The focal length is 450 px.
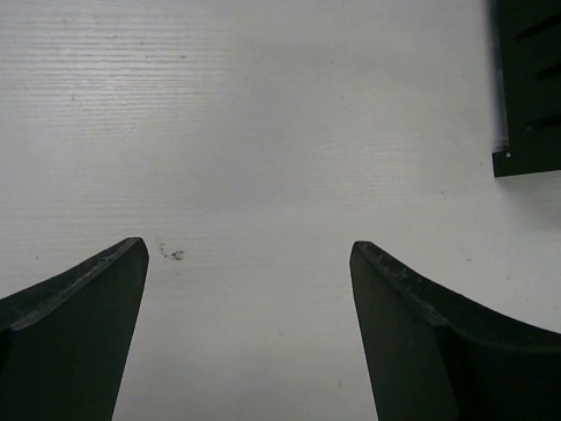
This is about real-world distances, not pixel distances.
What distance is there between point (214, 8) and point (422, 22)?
6.04 inches

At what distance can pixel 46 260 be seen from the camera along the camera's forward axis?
0.272 meters

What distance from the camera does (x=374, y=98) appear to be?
0.323 m

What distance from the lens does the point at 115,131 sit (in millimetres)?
282

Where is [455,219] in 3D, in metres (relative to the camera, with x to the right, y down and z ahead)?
(0.128, 0.006, 0.336)

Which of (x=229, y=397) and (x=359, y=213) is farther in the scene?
(x=359, y=213)

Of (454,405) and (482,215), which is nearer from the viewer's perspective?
(454,405)

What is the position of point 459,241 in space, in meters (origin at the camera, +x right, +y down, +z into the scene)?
(0.132, 0.022, 0.337)

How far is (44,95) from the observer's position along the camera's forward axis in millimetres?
272

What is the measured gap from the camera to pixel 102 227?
0.279 metres

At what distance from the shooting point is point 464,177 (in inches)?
13.32

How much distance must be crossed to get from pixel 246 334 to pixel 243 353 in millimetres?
12

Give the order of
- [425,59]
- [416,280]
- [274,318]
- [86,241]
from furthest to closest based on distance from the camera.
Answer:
[425,59], [274,318], [86,241], [416,280]

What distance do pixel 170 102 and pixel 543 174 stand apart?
0.286m

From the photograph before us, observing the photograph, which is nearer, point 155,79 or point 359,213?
point 155,79

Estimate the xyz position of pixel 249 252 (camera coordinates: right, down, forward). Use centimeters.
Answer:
(-2.1, 2.8, 30.1)

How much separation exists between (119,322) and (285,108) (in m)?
0.214

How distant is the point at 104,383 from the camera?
4.46 inches

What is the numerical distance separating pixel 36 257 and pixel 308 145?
188 mm

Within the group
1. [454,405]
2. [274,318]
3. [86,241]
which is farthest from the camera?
[274,318]

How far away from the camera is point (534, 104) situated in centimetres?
29.9

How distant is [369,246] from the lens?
138 mm

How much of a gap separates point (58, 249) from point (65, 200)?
0.099 ft
